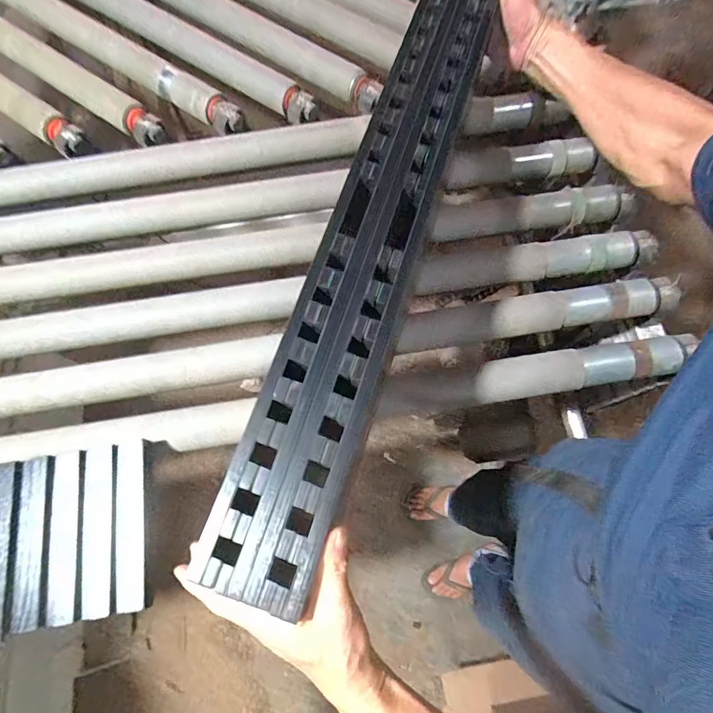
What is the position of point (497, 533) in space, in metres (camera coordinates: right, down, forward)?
(0.273, 0.344, 0.845)

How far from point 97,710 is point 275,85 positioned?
5.034 feet

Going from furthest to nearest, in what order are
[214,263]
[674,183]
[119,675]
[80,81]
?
[119,675] > [80,81] > [214,263] > [674,183]

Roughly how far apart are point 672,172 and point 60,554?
743 mm

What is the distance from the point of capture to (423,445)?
140.8 cm

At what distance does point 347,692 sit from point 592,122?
59.4 centimetres

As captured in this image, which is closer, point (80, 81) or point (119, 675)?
point (80, 81)

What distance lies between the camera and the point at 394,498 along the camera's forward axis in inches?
53.06

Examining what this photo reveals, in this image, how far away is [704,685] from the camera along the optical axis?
0.800 feet

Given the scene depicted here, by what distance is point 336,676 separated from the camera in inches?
12.52

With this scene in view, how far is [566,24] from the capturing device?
58.5 cm

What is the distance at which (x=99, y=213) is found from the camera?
0.645 metres

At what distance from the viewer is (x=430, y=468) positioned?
140.2 centimetres

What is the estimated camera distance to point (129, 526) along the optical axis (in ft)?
1.583

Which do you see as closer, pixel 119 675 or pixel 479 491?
pixel 479 491

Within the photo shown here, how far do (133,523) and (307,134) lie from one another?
23.34 inches

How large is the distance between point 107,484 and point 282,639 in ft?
0.994

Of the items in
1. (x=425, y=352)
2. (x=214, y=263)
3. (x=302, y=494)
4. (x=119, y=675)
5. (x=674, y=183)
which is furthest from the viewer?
(x=119, y=675)

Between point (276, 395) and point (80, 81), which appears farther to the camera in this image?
point (80, 81)

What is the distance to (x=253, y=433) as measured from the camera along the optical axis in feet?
1.148

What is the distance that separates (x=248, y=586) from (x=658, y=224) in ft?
2.497

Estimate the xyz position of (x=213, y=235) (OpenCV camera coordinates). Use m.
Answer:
(-0.207, -0.174, 0.628)

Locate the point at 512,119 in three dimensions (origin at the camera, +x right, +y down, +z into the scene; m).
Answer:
(0.258, -0.391, 0.718)
